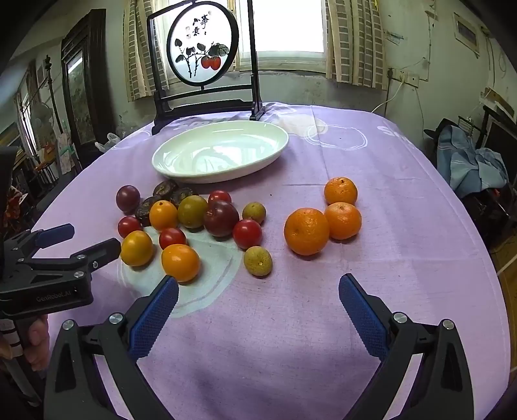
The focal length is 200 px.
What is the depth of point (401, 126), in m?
0.90
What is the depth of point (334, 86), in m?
0.88
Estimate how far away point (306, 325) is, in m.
0.14
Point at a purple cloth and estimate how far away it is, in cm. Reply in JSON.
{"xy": [277, 347], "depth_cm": 12.9}
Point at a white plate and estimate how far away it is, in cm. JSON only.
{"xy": [218, 152], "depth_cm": 36.4}
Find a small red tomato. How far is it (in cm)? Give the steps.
Position in the image: (246, 231)
Edge pixels: (233, 238), (261, 228)
Size in the image = √((261 - 233)² + (238 - 228)²) = 30 px
Actual size ≈ 2.8 cm
Distance = focal length · actual size / size in the image = 200 · 2.8 / 30 = 18.7 cm
